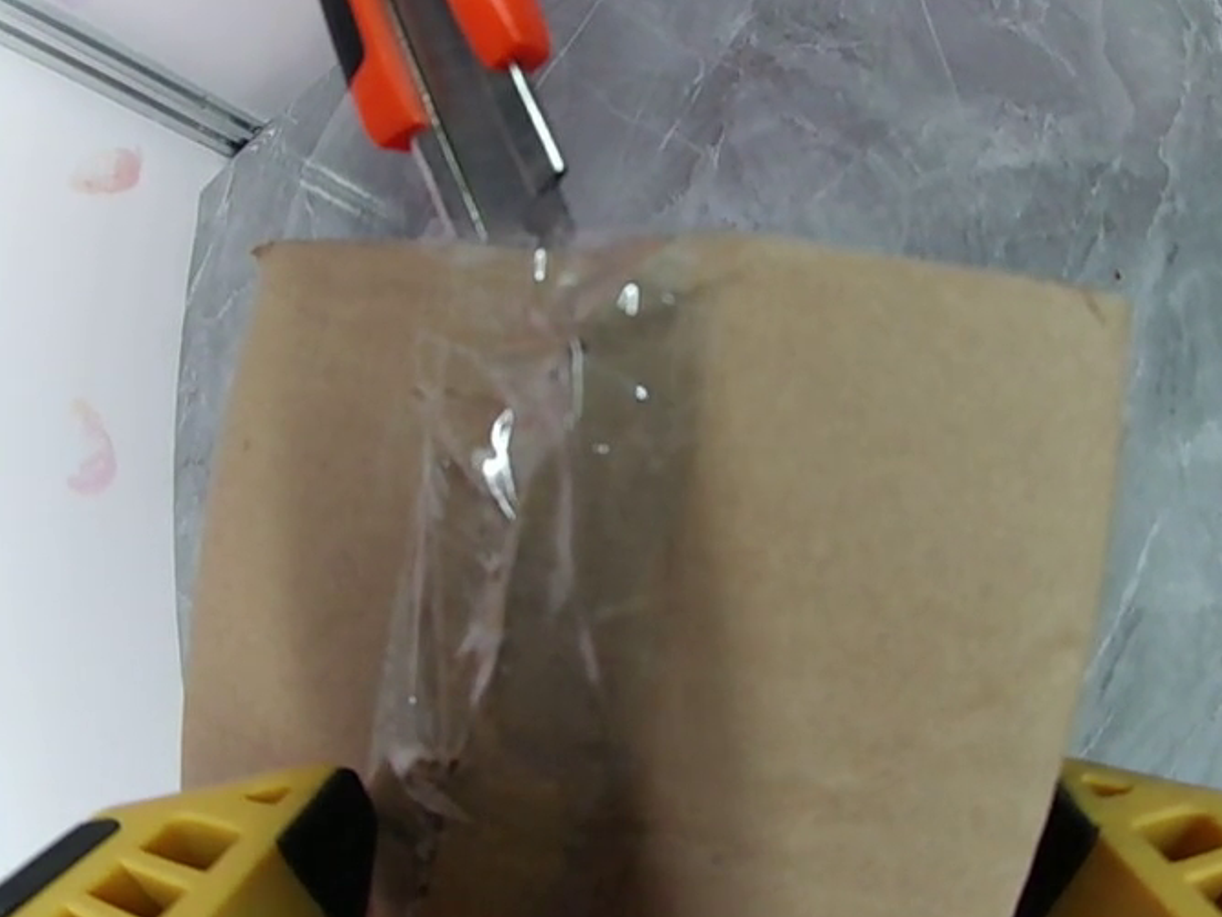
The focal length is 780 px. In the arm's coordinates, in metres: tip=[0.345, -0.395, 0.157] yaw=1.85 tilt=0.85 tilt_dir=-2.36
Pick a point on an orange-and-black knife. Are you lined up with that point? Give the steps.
Orange-and-black knife: at (432, 13)
Spot straight below the gripper: (710, 810)
Offset right in the image ≈ -0.025 m
Offset up in the image ≈ 0.106 m
Image right, in the arm's axes = (cos(yaw), sin(yaw)) = (cos(1.85), sin(1.85)) = (-0.276, 0.961)
Image up, in the arm's axes = (-sin(yaw), cos(yaw)) = (-0.961, -0.276)
Move = offset right × image right + offset up × image up = -0.025 × (-0.276, 0.961) + 0.106 × (-0.961, -0.276) = (-0.095, -0.053) m
Goal = tip + move = (0.345, -0.395) + (-0.095, -0.053) = (0.250, -0.448) m
Length of the move = √((-0.095)² + (-0.053)²) = 0.109 m
Lined up (within 0.02 m)? 0.109 ≥ 0.02, so no
